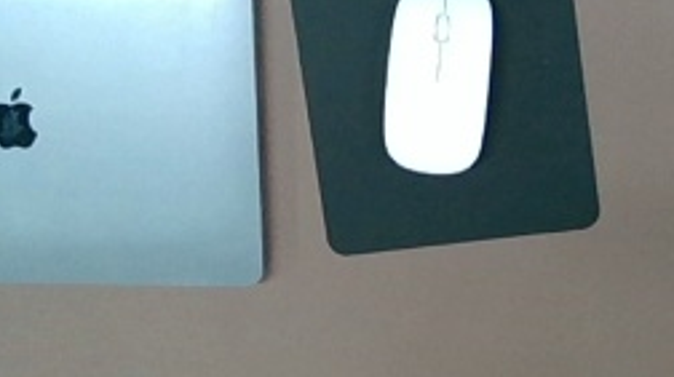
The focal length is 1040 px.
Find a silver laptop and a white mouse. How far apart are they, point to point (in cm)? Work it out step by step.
Silver laptop: pixel (9, 108), depth ≈ 62.3 cm
White mouse: pixel (445, 20), depth ≈ 58.7 cm
Offset across the image ≈ 26.7 cm
Depth offset = 62.3 - 58.7 = 3.6 cm
Straight-line distance = √(offset across the image² + depth offset²) = √(26.7² + 3.6²) = 26.9 cm
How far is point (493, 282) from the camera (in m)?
0.625
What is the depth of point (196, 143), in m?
0.617
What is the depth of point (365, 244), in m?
0.627
